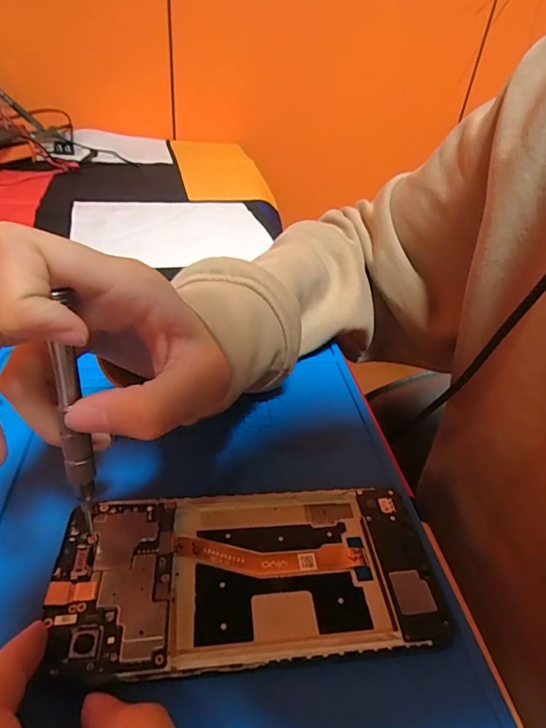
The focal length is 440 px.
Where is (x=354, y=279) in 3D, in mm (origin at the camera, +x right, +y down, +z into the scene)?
(59, -62, 324)

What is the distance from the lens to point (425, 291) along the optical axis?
350 mm

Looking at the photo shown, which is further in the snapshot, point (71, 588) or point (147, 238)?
point (147, 238)

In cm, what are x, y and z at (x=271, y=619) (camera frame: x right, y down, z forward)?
(-0.1, 9.6, 16.7)

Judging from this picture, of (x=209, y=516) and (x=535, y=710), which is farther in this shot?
(x=535, y=710)

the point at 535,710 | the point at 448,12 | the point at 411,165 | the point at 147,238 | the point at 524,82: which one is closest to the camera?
the point at 524,82

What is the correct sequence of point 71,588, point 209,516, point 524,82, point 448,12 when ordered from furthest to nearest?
1. point 448,12
2. point 524,82
3. point 209,516
4. point 71,588

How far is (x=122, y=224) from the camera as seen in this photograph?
1.608ft

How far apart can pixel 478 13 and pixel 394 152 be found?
0.879 feet

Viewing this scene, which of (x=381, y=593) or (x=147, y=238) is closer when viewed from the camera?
(x=381, y=593)

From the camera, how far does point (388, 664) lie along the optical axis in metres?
0.160

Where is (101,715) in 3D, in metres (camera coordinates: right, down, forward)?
(-0.049, 0.101, 0.128)

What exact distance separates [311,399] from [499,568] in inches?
7.38

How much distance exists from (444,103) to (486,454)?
865 mm

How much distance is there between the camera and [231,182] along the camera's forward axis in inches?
28.75

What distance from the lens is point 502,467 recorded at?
303 mm

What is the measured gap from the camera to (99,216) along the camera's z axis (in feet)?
1.642

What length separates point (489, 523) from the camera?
323mm

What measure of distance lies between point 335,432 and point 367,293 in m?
0.128

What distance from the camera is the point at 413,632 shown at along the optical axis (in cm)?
16.4

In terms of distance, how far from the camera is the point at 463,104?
3.025 ft

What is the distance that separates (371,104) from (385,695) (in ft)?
3.100

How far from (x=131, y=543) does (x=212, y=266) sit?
156mm
